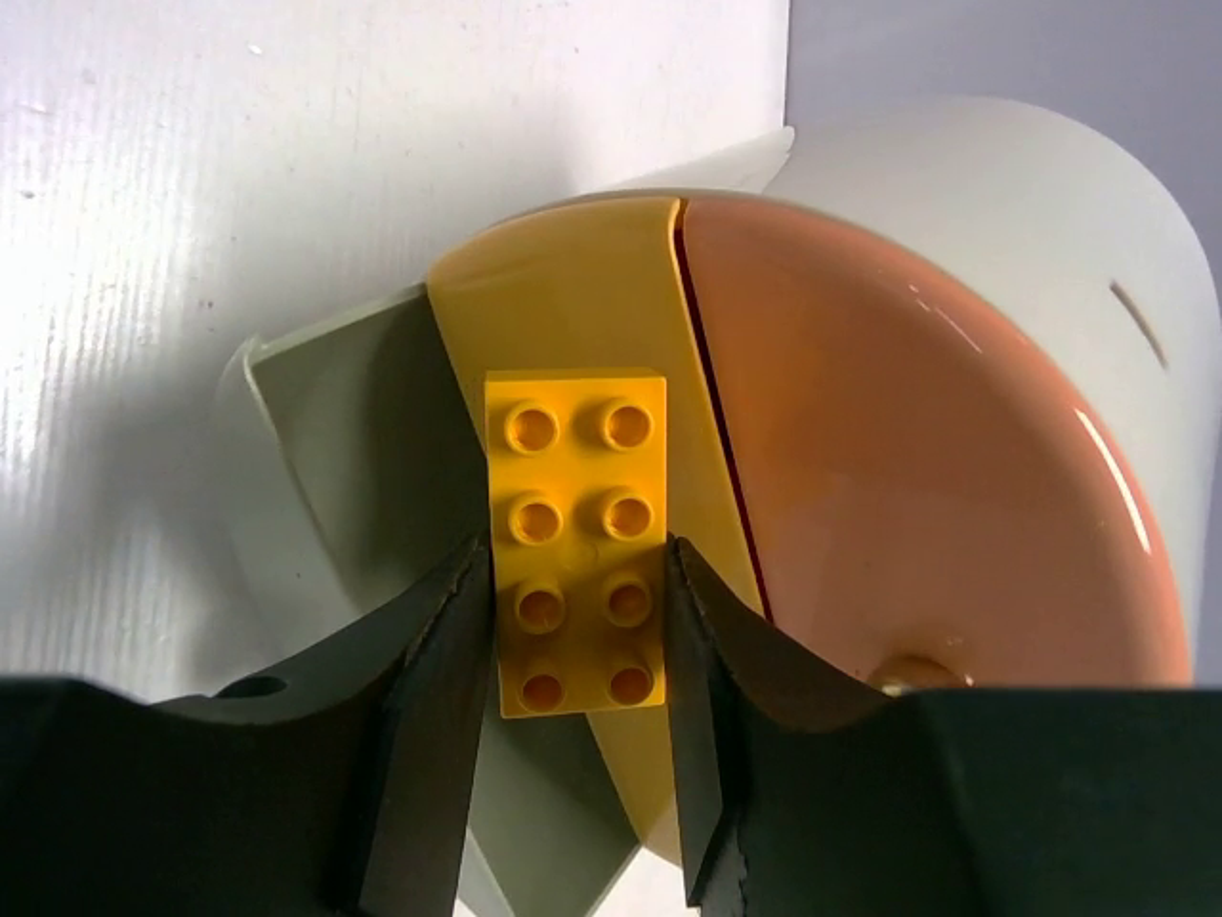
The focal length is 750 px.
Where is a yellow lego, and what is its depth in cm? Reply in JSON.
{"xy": [575, 438], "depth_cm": 13.3}
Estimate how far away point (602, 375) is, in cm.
13.3
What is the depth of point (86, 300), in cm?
22.0
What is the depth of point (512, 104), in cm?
33.7
